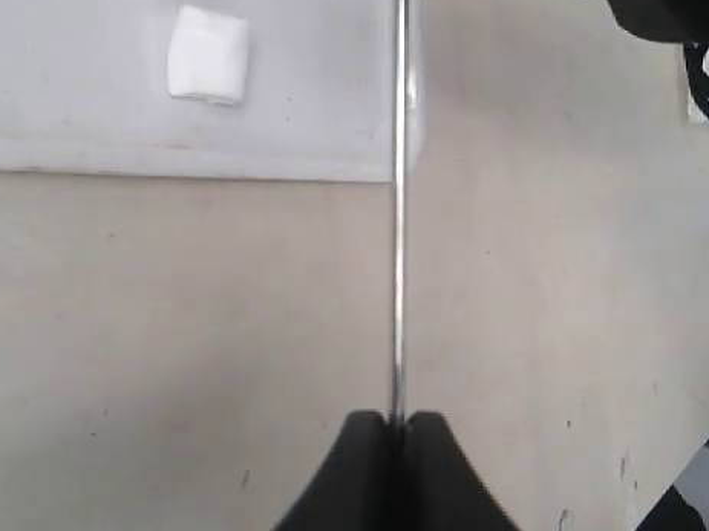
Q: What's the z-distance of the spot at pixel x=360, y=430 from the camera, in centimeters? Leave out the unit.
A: 10.7
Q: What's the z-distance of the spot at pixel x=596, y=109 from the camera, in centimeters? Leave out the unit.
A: 48.3
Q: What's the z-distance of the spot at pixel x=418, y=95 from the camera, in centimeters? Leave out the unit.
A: 31.2
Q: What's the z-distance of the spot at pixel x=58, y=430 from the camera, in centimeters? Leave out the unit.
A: 19.3
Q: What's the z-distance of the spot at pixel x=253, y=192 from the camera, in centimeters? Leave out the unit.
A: 24.6
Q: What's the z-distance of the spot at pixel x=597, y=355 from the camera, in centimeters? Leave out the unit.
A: 47.6
